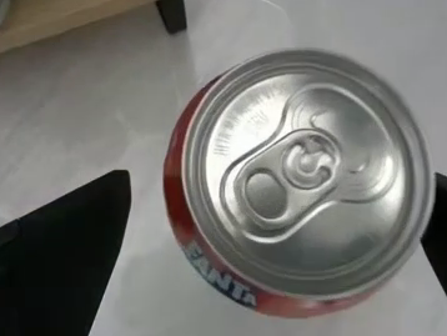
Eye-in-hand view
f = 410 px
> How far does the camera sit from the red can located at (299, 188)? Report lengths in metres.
0.08
